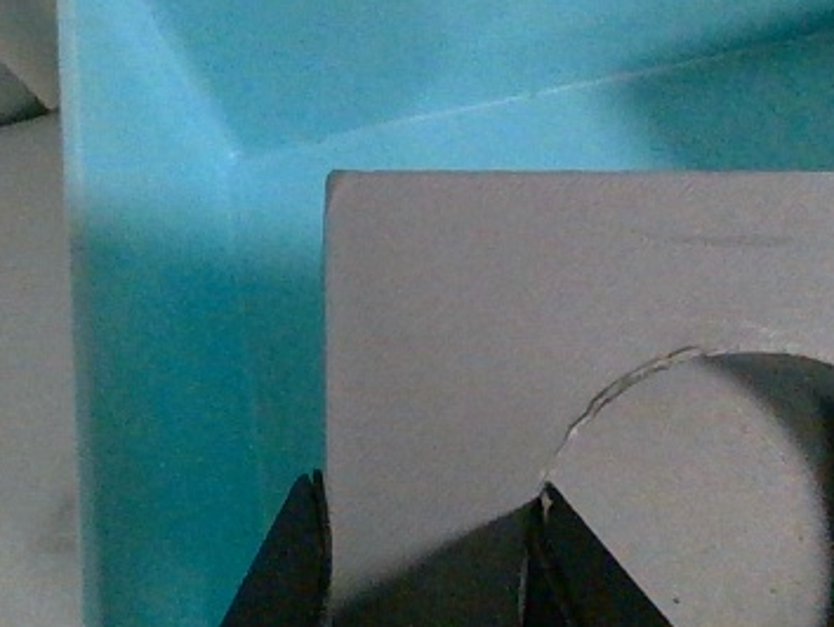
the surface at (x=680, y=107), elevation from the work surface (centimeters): 0.0
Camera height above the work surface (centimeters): 25.4
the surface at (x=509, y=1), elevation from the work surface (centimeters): 4.9
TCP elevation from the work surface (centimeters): 15.2
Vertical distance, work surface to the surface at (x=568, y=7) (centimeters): 4.0
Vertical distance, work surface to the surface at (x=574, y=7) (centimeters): 4.0
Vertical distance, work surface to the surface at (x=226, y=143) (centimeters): 1.7
